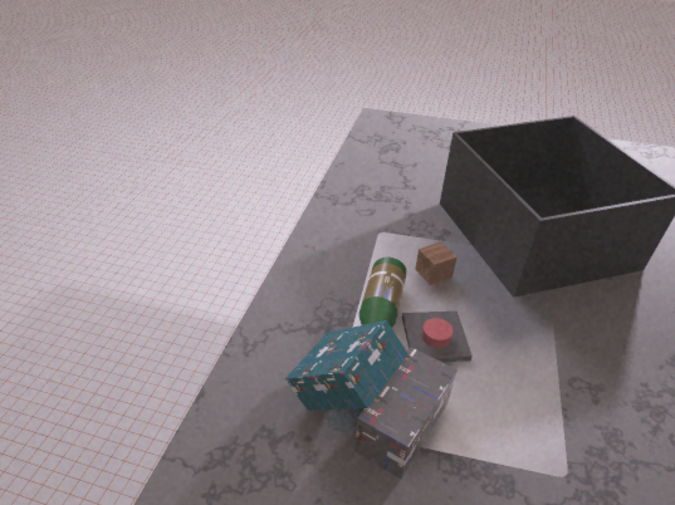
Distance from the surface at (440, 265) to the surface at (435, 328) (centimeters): 12.0 cm
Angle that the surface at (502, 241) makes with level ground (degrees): 90 deg
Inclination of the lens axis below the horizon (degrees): 39 deg
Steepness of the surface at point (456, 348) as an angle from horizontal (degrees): 1 deg
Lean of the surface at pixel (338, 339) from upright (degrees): 48 deg
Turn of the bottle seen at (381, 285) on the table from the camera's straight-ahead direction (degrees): 12 deg
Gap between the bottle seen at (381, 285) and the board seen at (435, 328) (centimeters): 0.9 cm
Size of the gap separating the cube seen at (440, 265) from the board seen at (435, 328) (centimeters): 6.4 cm
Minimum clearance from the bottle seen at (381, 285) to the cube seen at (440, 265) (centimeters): 3.5 cm
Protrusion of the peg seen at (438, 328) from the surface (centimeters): 1.6 cm
